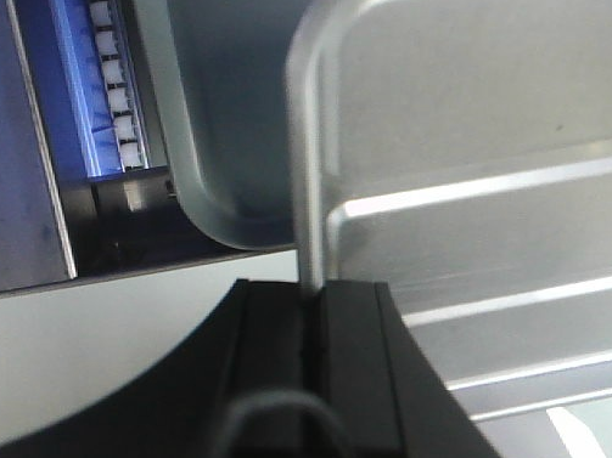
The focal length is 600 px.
Q1. What depth does the camera see pixel column 433, row 259 at? [inches] Roughly is fine.
A1. 5 in, roughly.

Q2. For the log: distance between pixel column 473, row 0 and pixel column 433, row 259? [inches] Roughly is fine.
A2. The distance is about 2 in.

Q3. Distance between pixel column 35, row 185 and the silver tray @ column 509, row 112 please
[inches] Roughly is fine.
A3. Straight line: 7 in.

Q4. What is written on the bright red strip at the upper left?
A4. The strip is blue, with no readable writing.

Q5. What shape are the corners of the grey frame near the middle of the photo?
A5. The corners of the grey frame are rounded.

Q6. What's the distance from my viewpoint to the silver tray @ column 509, row 112? [inches] Roughly is fine.
A6. Roughly 5 in from the viewpoint.

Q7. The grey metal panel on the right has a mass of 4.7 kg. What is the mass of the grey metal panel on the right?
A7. 4.7 kg

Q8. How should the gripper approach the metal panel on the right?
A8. Slowly, without scraping its surface.

